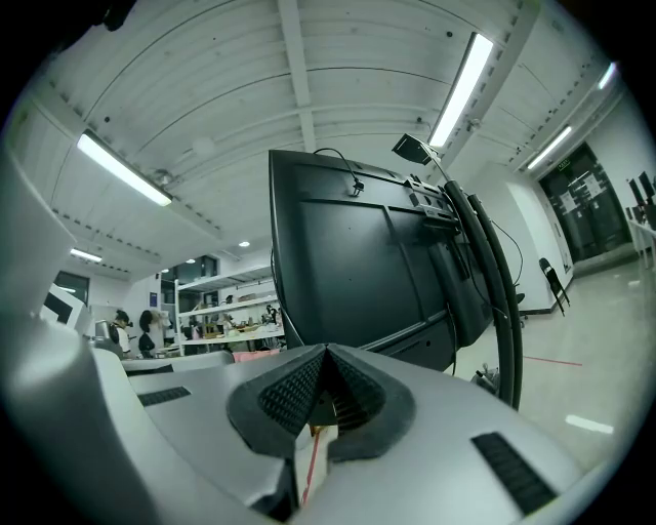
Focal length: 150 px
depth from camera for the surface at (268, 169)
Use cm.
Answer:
About 166 cm.
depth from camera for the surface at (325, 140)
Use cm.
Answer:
About 144 cm.
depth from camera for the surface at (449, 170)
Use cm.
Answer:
About 186 cm.
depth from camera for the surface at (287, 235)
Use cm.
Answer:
About 30 cm.
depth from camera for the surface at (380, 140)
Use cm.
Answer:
About 152 cm.
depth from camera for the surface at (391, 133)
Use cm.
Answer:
About 142 cm.
